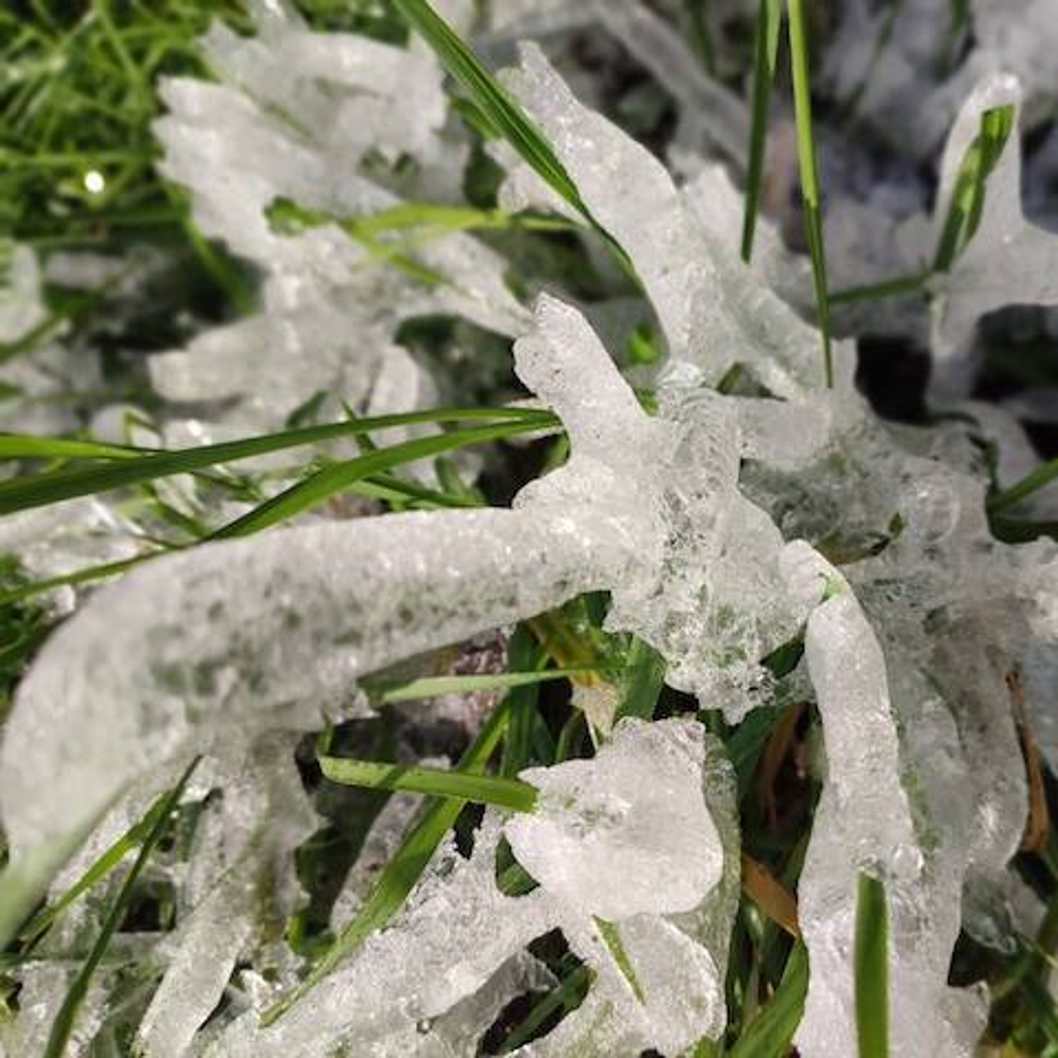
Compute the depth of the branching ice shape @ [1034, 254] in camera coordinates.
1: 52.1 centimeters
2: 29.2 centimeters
2
